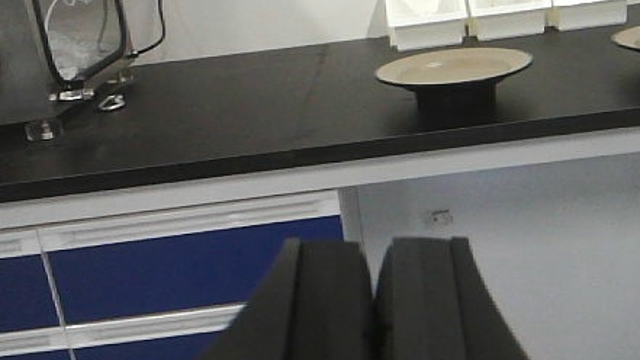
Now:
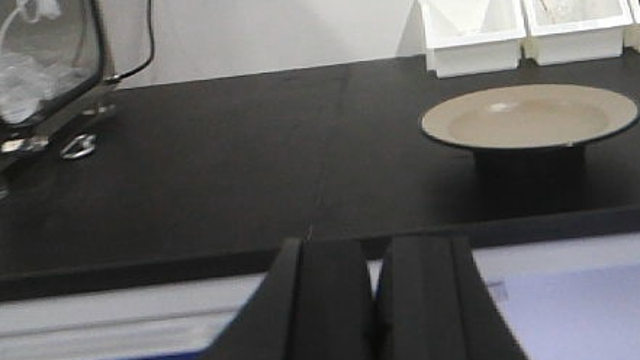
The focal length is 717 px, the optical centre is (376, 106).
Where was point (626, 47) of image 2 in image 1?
[548, 26]
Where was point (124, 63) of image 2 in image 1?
[140, 42]
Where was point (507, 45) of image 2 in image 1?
[453, 24]
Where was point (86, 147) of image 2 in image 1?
[118, 102]
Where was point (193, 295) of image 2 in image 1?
[212, 189]
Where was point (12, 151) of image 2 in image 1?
[66, 99]
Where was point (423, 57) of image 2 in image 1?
[387, 37]
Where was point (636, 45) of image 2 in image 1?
[556, 25]
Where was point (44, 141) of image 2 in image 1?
[90, 92]
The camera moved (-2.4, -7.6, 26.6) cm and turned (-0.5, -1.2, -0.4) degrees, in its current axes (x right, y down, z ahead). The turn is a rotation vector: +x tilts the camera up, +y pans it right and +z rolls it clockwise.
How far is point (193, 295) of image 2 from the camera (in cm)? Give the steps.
Match in image 1: (212, 189)
Lens distortion: small
With the camera's turn undone = (212, 189) rotated by (0.5, 1.2, 0.4) degrees = (227, 181)
Parallax in y = 181 - 295 = -114 px
Pixels from centre = 181 - 106 = 75 px
Depth = (focal length * move down - pixels from centre * move ahead) / parallax = (717 * (-7.6) - 75 * 26.6) / (-114) = (-5449.2 - 1995) / (-114) = -7444.2 / (-114) = 65.3 cm
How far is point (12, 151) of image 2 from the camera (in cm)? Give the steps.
Match in image 1: (66, 99)
Lens distortion: small
With the camera's turn undone = (66, 99) rotated by (0.5, 1.2, 0.4) degrees = (84, 91)
Parallax in x = 84 - 12 = 72 px
Pixels from centre = 84 - 376 = -292 px
Depth = (focal length * move right - pixels from centre * move ahead) / parallax = (717 * (-2.4) - (-292) * 26.6) / 72 = (-1720.8 - (-7767.2)) / 72 = 6046.4 / 72 = 84.0 cm
